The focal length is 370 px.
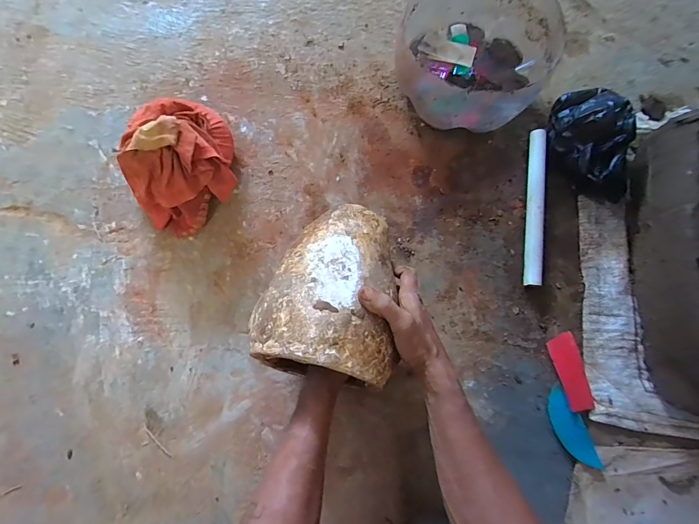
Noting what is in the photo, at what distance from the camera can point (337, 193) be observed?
2.009 feet

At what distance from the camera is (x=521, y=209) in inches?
23.61

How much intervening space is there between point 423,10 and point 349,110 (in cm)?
19.6

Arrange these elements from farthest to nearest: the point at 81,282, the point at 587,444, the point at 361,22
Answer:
the point at 361,22
the point at 81,282
the point at 587,444

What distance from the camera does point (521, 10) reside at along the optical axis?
1.992ft

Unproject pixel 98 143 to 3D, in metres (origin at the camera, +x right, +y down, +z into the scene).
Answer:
(-0.438, -0.207, 0.638)

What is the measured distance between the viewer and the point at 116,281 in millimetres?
588

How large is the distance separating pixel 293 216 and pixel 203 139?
6.90 inches

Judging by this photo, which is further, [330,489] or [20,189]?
[20,189]

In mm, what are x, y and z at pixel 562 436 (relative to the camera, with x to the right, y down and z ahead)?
(301, 247, 517)

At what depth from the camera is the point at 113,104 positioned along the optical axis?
656mm

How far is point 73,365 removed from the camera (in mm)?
554

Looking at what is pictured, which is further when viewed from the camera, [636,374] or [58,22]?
[58,22]

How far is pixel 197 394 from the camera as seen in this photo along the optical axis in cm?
54.7

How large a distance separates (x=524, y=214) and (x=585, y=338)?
20.9 centimetres

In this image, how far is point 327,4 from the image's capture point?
2.296ft

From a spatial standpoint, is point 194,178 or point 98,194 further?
point 98,194

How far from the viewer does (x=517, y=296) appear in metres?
0.567

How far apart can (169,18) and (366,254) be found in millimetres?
631

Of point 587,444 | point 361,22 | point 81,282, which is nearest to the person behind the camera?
point 587,444

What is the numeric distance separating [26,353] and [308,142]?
553 millimetres

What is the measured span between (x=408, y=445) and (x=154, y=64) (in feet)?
2.562

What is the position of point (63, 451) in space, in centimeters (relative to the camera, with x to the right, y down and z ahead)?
(-41.3, 27.4, 52.9)
